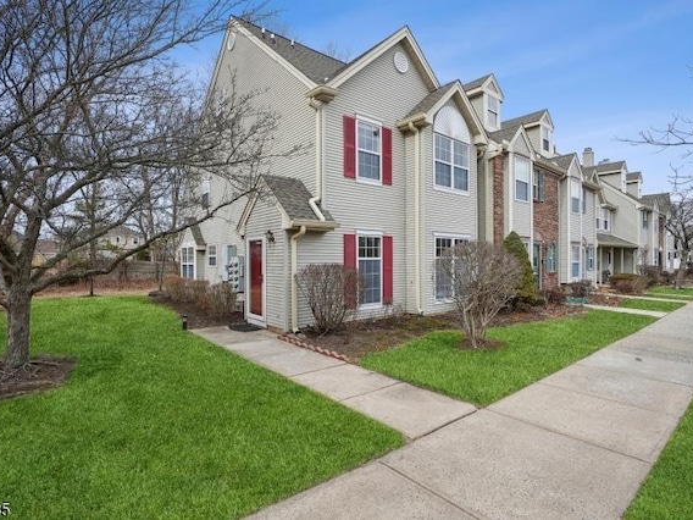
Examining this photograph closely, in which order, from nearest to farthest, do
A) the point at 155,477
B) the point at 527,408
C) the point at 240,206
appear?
the point at 155,477 < the point at 527,408 < the point at 240,206

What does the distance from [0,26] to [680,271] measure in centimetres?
3310

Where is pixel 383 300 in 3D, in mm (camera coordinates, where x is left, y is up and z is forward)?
(-1122, -1240, 11699)

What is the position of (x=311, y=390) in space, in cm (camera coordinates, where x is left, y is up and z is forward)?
(53, -195, 574)

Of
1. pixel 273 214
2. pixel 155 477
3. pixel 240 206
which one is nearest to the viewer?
pixel 155 477

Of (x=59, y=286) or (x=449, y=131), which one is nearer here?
(x=449, y=131)

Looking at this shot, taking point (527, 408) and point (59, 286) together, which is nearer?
point (527, 408)

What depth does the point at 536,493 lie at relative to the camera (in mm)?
3316

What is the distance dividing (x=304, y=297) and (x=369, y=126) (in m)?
5.53

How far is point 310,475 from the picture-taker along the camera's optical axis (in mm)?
3458

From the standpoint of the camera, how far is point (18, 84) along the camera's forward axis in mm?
4240

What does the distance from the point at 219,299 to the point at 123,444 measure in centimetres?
838

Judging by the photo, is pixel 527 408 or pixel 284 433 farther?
pixel 527 408

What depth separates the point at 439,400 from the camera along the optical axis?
5393mm

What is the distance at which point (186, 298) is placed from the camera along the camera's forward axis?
15.4 m

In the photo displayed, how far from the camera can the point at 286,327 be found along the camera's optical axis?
969cm

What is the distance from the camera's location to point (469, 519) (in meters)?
2.96

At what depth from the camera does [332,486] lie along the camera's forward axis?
10.9 ft

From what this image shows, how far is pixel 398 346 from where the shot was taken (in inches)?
336

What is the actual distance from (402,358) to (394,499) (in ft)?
14.3

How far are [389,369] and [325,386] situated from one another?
1.37 meters

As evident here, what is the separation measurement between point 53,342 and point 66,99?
588 centimetres

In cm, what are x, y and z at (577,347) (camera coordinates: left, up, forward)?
(-506, -191, 858)
